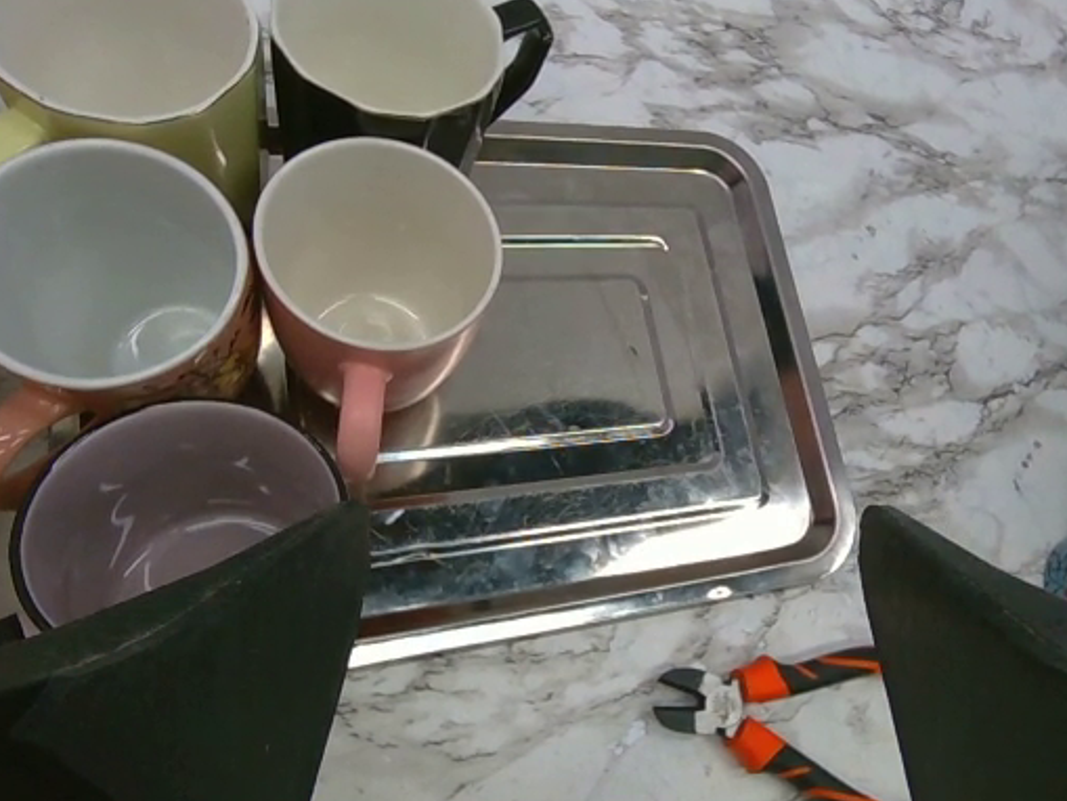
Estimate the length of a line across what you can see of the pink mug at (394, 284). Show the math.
True size ≈ 8.5 cm
Opposite edges: (282, 344), (497, 231)
Apparent size = sqrt((497 - 282)^2 + (344 - 231)^2) = 243 px
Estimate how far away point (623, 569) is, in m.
0.383
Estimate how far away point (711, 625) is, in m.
0.390
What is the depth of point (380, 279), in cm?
36.4
